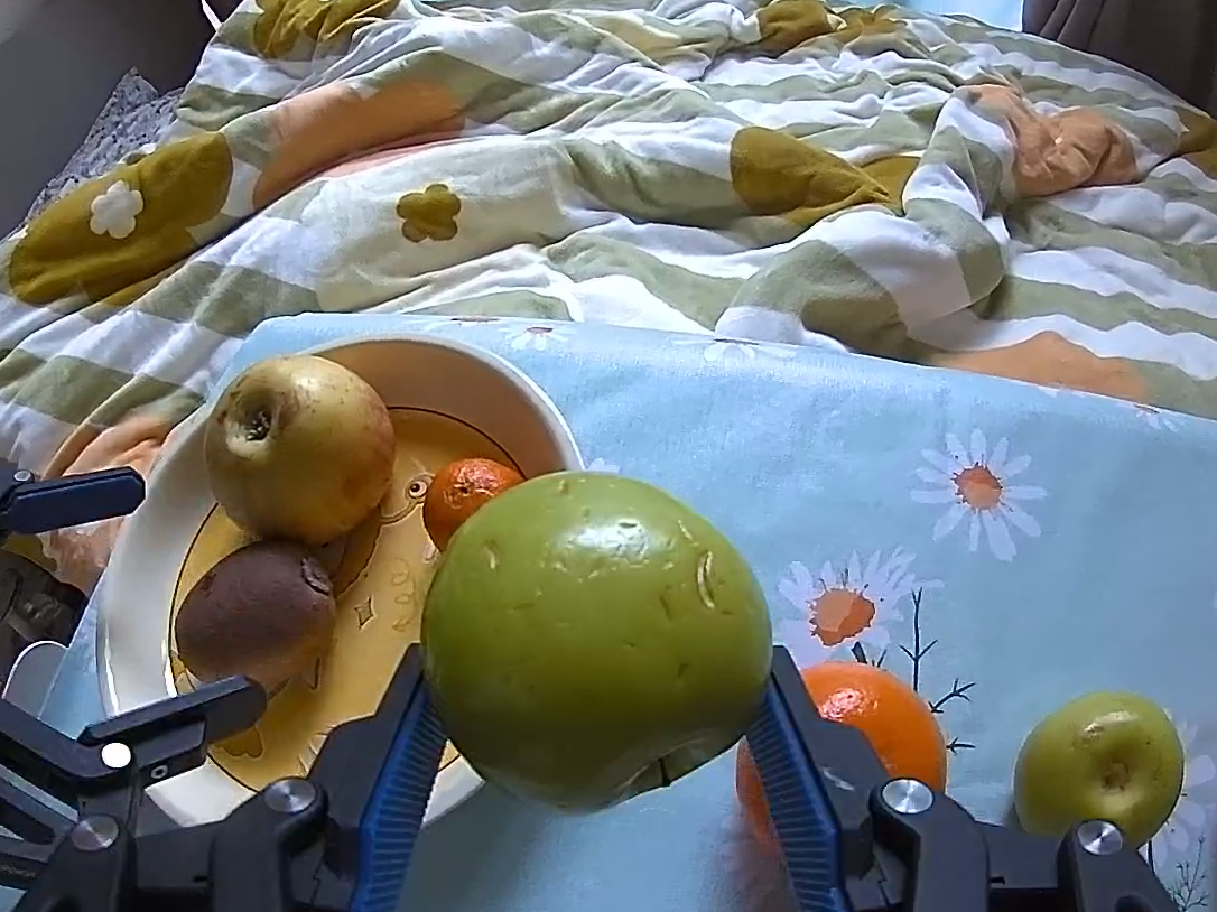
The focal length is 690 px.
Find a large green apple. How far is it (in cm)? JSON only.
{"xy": [593, 626], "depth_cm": 8.4}
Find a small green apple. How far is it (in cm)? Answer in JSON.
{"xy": [1104, 753], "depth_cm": 13.2}
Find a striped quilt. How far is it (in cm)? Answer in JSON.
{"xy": [680, 146], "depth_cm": 59.6}
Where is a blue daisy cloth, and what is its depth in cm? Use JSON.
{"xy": [1011, 546], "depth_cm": 21.2}
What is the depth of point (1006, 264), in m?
0.53
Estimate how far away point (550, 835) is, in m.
0.19
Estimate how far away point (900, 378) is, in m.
0.26
